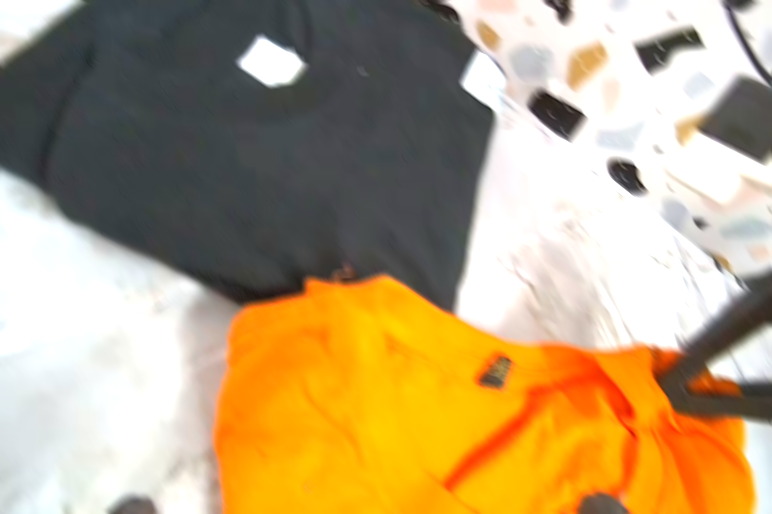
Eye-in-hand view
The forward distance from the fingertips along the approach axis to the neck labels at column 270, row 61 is 20.5 cm.
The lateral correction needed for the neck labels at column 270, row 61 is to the left.
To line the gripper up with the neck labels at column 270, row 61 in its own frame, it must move 8.0 cm up.
